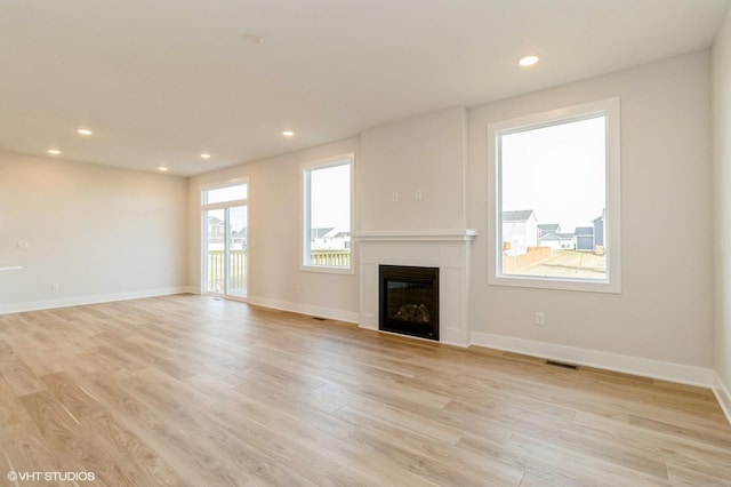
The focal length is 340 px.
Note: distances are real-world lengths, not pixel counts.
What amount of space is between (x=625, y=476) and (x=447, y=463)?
89 cm

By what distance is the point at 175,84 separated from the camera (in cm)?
333

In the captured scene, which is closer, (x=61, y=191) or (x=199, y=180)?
(x=61, y=191)

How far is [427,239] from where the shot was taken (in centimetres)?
411

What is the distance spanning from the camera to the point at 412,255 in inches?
169

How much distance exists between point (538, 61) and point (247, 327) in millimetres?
4480

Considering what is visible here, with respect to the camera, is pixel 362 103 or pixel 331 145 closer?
pixel 362 103

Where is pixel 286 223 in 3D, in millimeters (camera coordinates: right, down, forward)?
(-1390, -350, 5977)

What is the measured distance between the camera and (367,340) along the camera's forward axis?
13.5 ft

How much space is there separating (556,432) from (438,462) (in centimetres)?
85

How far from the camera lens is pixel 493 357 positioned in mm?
3488

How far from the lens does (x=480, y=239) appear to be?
3914 mm

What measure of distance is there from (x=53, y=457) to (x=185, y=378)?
1065mm

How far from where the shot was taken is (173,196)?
7.84m

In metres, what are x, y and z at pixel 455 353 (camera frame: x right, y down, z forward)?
(0.95, 1.17, 3.61)

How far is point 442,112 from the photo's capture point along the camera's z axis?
404 centimetres

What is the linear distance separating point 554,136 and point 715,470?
2.91m

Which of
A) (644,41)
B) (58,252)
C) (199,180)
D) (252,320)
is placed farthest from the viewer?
(199,180)

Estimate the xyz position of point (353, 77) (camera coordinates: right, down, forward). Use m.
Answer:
(-0.11, -1.57, 3.21)

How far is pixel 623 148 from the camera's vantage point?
3.11m

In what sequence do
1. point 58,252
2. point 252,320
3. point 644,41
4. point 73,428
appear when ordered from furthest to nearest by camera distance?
point 58,252 → point 252,320 → point 644,41 → point 73,428

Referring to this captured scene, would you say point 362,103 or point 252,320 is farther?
point 252,320

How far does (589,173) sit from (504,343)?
1.94 metres
